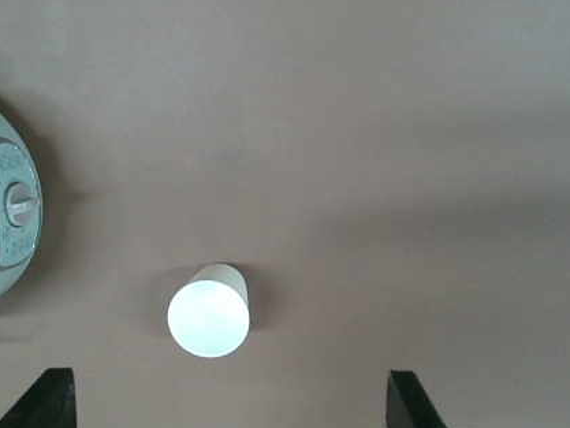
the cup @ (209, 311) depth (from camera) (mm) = 491
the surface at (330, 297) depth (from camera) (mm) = 575
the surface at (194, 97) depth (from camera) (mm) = 531
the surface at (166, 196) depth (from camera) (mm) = 554
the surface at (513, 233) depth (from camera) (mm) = 556
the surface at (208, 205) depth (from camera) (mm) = 556
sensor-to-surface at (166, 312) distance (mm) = 583
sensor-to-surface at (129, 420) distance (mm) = 614
